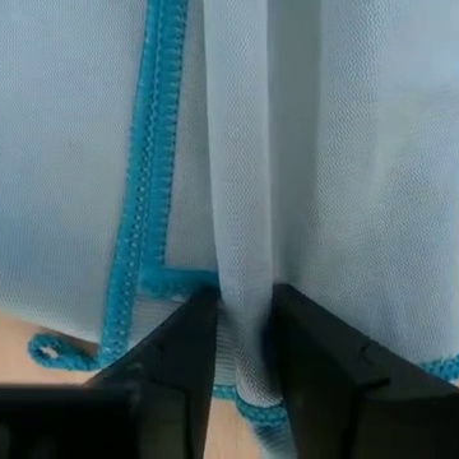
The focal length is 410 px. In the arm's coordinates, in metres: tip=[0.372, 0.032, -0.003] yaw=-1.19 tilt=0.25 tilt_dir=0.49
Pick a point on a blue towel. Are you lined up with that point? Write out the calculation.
Blue towel: pixel (240, 260)
Where the gripper would land: (247, 306)
Gap right in the image: about -0.002 m
Gap up in the image: about 0.014 m
Image right, in the arm's axes = (cos(yaw), sin(yaw)) = (cos(-1.19), sin(-1.19)) = (0.372, -0.928)
Image up, in the arm's axes = (-sin(yaw), cos(yaw)) = (0.928, 0.372)
Move = gap right * image right + gap up * image up = -0.002 * (0.372, -0.928) + 0.014 * (0.928, 0.372) = (0.012, 0.007) m
Target = tip + move = (0.372, 0.032) + (0.012, 0.007) = (0.384, 0.039) m
Length of the move = sqrt(0.012^2 + 0.007^2) = 0.014 m
Lined up (within 0.02 m)? 0.014 < 0.02, so yes
